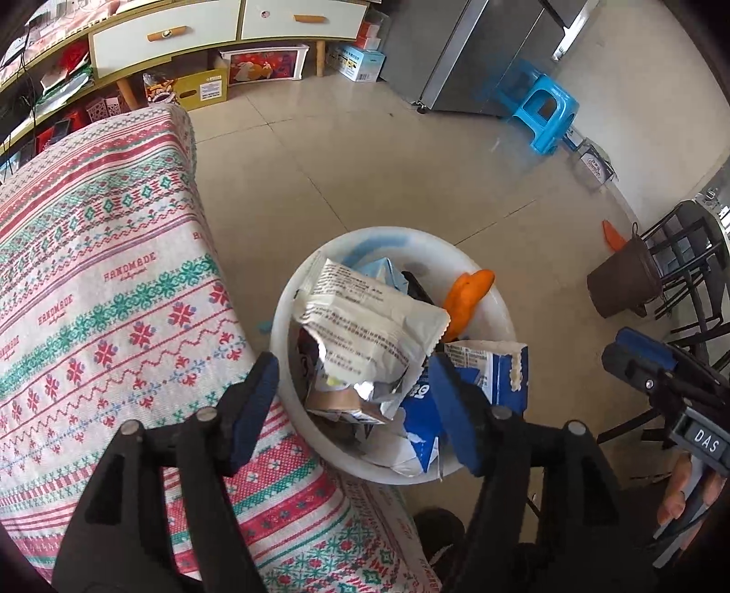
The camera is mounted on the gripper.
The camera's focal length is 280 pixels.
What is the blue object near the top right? It is a blue plastic stool.
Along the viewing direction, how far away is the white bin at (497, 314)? Approx. 21.1 cm.
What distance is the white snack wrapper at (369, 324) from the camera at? Approx. 15.5 cm.
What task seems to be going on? Handling trash at a bin
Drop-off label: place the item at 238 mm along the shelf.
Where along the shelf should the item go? It should go at 238 mm along the shelf.
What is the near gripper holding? Nothing that can be seen
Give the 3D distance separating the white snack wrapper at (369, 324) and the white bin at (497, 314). Approx. 12.4 cm.
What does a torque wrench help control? It helps control how tightly a bolt or nut is fastened.
